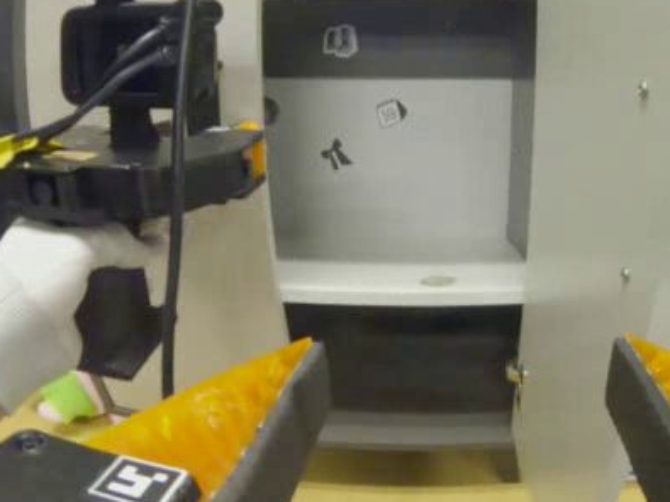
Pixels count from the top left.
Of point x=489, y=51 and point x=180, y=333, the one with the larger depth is point x=489, y=51.
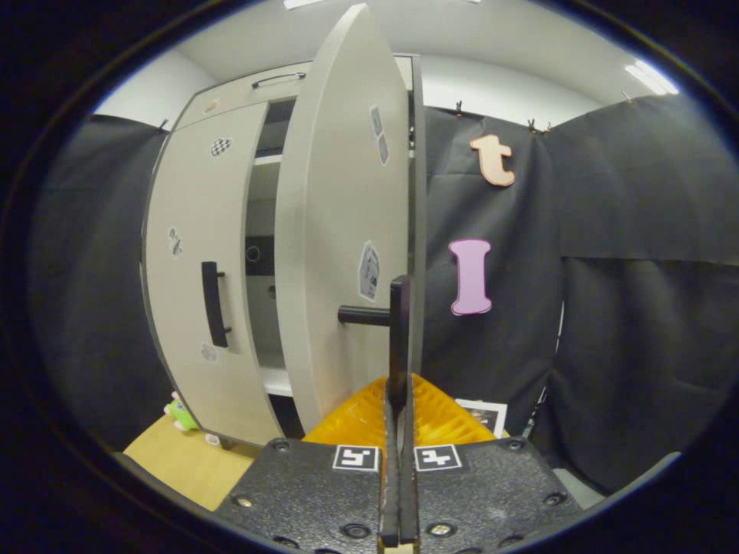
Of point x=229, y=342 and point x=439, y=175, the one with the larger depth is point x=439, y=175.
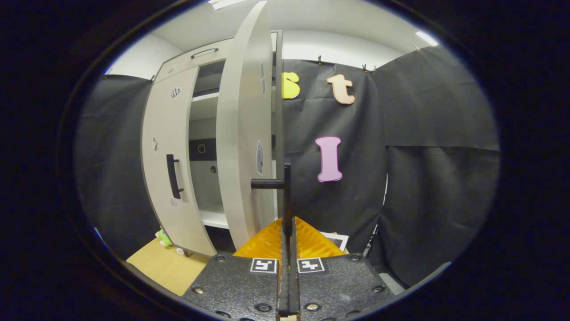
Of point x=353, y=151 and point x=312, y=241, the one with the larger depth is point x=353, y=151.
